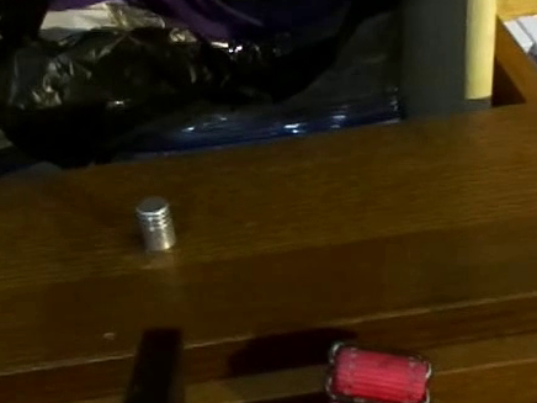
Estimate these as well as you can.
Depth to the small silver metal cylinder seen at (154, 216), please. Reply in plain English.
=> Its depth is about 319 millimetres.
